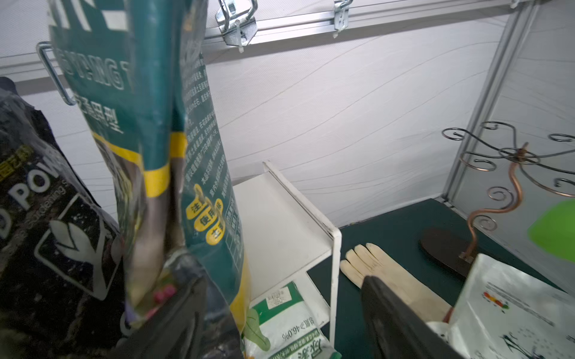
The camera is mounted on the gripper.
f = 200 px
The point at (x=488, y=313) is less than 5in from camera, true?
no
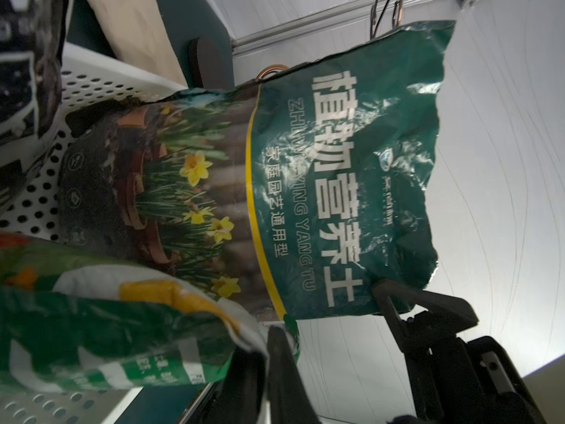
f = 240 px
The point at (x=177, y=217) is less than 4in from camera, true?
no
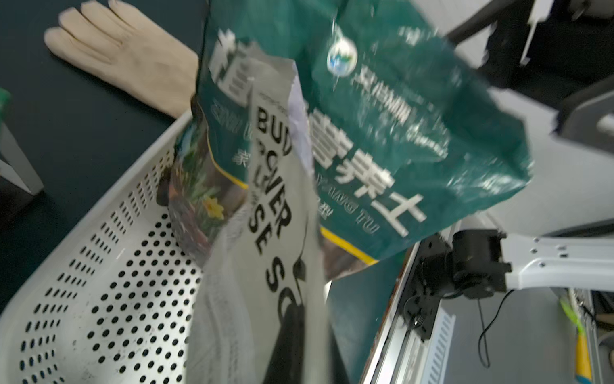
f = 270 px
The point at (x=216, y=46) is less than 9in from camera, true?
yes
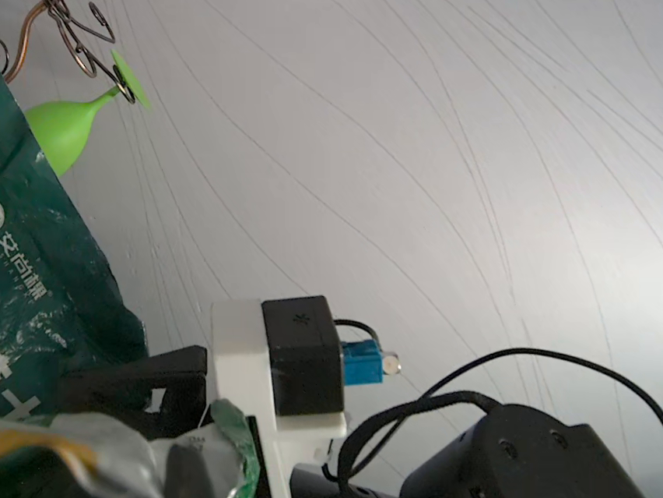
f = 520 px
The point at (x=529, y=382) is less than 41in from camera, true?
yes
